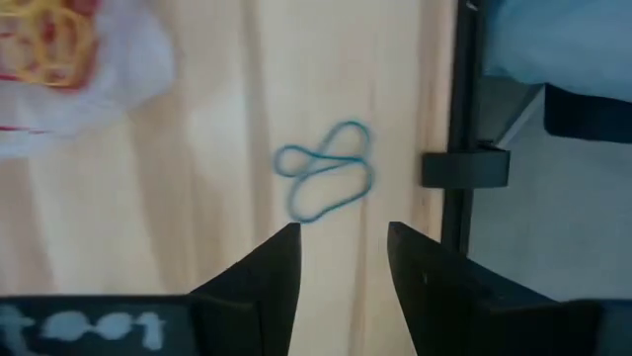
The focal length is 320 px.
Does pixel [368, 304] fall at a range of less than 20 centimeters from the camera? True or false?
false
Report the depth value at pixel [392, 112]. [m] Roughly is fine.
around 0.23 meters
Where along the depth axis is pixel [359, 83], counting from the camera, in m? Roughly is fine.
around 0.22 meters
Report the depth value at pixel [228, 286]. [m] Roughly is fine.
around 0.06 meters
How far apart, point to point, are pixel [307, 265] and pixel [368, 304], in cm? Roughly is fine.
around 6 centimeters
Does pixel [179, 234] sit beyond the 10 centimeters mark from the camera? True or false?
true
